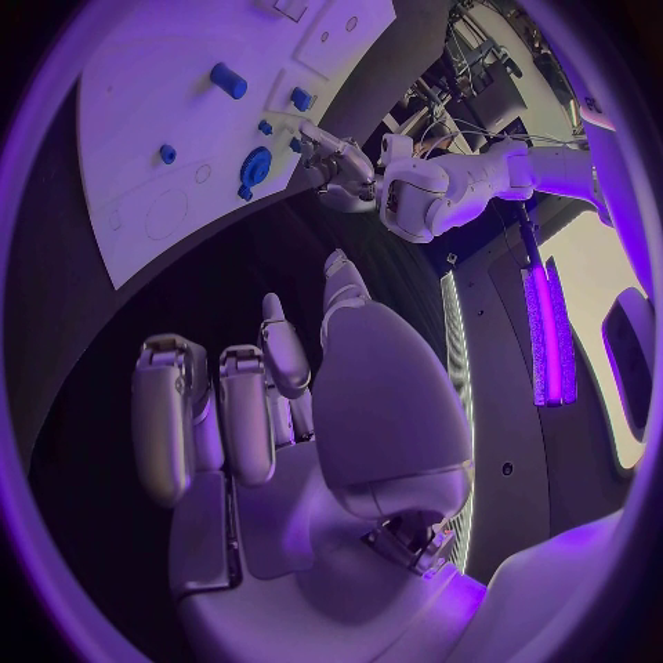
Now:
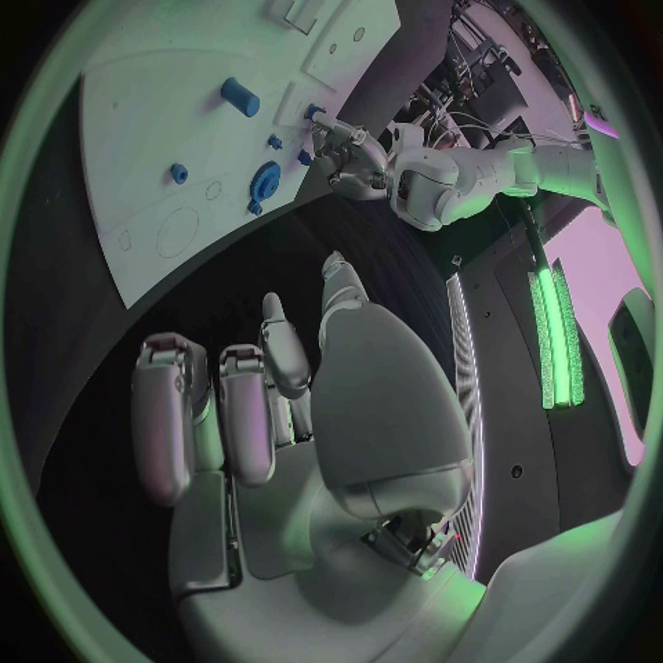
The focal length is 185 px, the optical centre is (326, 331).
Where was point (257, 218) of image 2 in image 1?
[248, 204]
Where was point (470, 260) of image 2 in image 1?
[465, 258]
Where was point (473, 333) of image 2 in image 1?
[466, 330]
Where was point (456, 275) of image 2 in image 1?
[451, 273]
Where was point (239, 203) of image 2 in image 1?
[229, 188]
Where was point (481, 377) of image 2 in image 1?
[473, 374]
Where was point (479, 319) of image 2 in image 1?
[473, 317]
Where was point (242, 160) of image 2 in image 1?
[232, 145]
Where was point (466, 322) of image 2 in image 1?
[459, 319]
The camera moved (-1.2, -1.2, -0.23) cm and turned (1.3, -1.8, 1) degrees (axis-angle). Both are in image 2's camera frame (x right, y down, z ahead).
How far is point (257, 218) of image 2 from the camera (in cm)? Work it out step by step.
In image 1: (248, 204)
Lens distortion: too large to triangulate
Estimated depth ~ 34.7 cm
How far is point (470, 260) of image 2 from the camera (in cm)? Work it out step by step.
In image 1: (465, 258)
Lens distortion: too large to triangulate
Estimated depth ~ 212.4 cm
